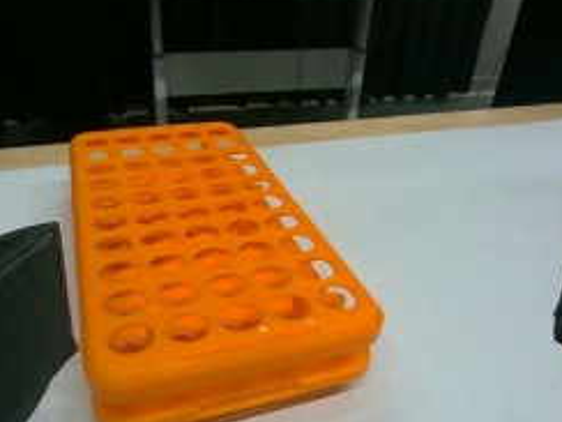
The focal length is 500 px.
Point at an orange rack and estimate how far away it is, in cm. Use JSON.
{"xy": [233, 317], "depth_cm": 21.9}
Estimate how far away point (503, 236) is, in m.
0.371
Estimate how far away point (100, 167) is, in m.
0.328
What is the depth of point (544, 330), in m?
0.285
